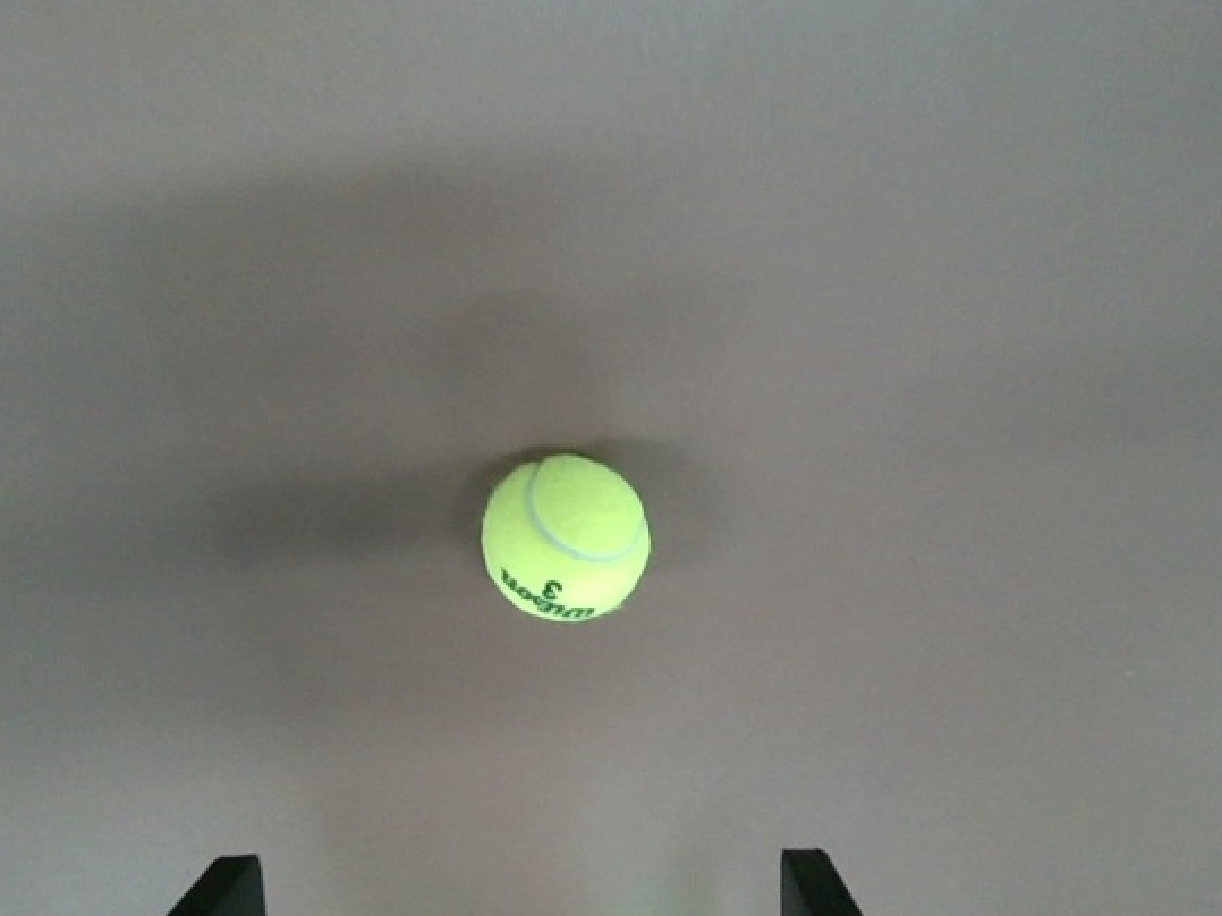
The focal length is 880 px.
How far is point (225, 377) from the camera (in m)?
0.345
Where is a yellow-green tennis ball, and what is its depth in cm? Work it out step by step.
Position in the image: (563, 533)
Opposite edges: (544, 458), (585, 618)
Span in the image = sqrt((585 - 544)**2 + (618 - 458)**2) = 165 px
True span ~ 6.2 cm
Depth = focal length * true span / span in the image = 880 * 6.2 / 165 = 33.1 cm
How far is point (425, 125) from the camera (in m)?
0.305
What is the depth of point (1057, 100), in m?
0.309
